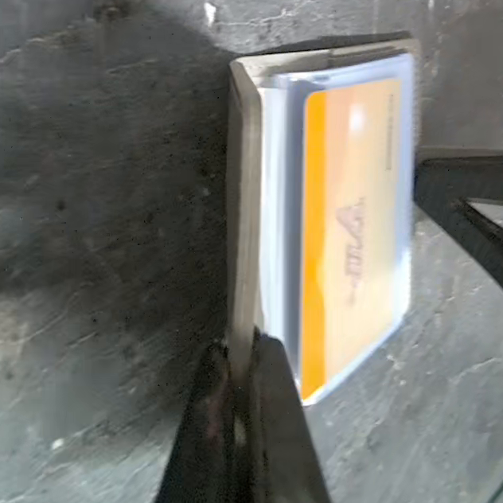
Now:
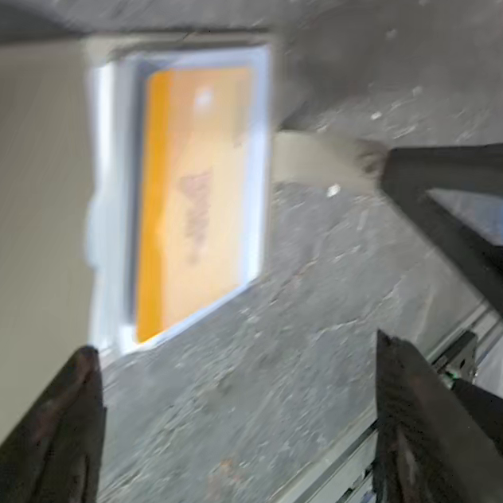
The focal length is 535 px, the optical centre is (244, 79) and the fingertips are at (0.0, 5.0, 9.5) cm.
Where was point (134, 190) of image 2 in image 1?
[294, 226]
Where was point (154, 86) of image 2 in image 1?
[310, 109]
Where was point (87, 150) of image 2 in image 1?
[244, 187]
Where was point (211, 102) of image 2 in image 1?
[363, 123]
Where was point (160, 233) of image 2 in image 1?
[321, 273]
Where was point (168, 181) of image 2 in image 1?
[326, 214]
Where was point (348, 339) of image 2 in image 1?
[487, 380]
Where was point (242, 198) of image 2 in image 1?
[393, 229]
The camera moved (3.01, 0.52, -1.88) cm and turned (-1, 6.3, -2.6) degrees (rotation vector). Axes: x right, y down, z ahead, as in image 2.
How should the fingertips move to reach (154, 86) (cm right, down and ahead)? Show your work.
In image 1: (310, 109)
Lens distortion: small
Corrected for the turn = (310, 109) rotated by (1, -6.3, 2.6) degrees = (250, 101)
Parallax in x = 250 - 154 = 96 px
Pixels from centre = 250 - 244 = 6 px
Depth = (focal length * move right - pixels from centre * move ahead) / parallax = (535 * 3.01 - 6 * (-1.88)) / 96 = (1610.35 - (-11.28)) / 96 = 1621.63 / 96 = 16.9 cm
Right of the camera = (x - centre x) * depth / focal length = (154 - 244) * 16.9 / 535 = -2.8 cm
Down from the camera = (y - centre y) * depth / focal length = (86 - 79) * 16.9 / 535 = 0.2 cm
From the fingertips = (right, down, depth) - fingertips = (-2.8, 0.2, 16.9) - (0.0, 5.0, 9.5) = (-2.8, -4.8, 7.4) cm
Would the fingertips close on that exact spot? no
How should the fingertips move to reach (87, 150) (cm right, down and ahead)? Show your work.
In image 1: (244, 187)
Lens distortion: small
Corrected for the turn = (244, 187) rotated by (1, -6.3, 2.6) degrees = (180, 177)
Parallax in x = 180 - 87 = 93 px
Pixels from centre = 180 - 244 = -64 px
Depth = (focal length * move right - pixels from centre * move ahead) / parallax = (535 * 3.01 - (-64) * (-1.88)) / 93 = (1610.35 - 120.32) / 93 = 1490.03 / 93 = 16.0 cm
Right of the camera = (x - centre x) * depth / focal length = (87 - 244) * 16.0 / 535 = -4.7 cm
Down from the camera = (y - centre y) * depth / focal length = (150 - 79) * 16.0 / 535 = 2.1 cm
From the fingertips = (right, down, depth) - fingertips = (-4.7, 2.1, 16.0) - (0.0, 5.0, 9.5) = (-4.7, -2.9, 6.5) cm
Would the fingertips close on that exact spot? no
